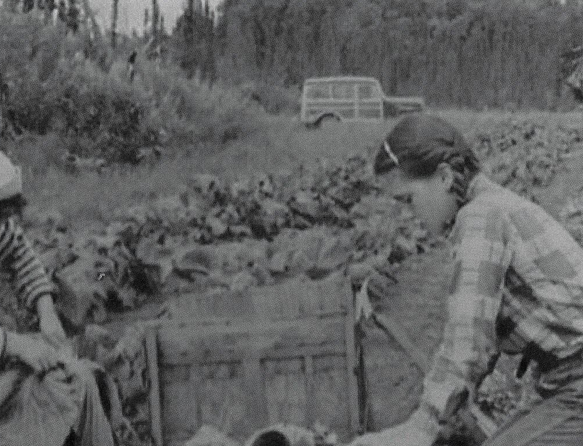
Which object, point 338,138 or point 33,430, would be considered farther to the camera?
point 338,138

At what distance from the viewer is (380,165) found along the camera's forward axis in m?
4.51

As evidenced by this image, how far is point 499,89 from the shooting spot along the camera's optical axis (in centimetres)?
7236

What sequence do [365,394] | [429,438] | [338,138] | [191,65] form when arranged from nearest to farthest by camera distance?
[429,438]
[365,394]
[338,138]
[191,65]

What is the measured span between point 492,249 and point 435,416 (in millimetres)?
541

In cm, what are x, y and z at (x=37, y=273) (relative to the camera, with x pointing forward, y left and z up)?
(560, 96, -19)

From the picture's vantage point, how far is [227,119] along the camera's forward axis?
2499cm

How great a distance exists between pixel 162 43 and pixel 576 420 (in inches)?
1623

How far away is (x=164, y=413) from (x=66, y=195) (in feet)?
29.2

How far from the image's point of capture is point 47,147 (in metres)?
18.1

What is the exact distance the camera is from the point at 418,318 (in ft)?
28.0

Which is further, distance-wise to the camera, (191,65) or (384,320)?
(191,65)

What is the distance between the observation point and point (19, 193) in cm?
487

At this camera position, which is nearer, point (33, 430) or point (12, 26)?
point (33, 430)

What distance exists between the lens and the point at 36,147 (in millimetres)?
17883

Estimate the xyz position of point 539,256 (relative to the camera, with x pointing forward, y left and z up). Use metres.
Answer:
(4.57, -0.77, -0.10)

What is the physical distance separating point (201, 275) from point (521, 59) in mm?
70248

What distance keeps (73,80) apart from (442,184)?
1592 centimetres

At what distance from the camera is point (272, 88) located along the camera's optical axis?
178 feet

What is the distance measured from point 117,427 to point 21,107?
578 inches

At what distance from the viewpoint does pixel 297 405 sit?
17.7 ft

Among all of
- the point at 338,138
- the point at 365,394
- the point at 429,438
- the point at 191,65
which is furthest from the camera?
the point at 191,65

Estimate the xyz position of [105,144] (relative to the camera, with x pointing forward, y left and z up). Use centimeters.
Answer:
(1954, 245, 103)
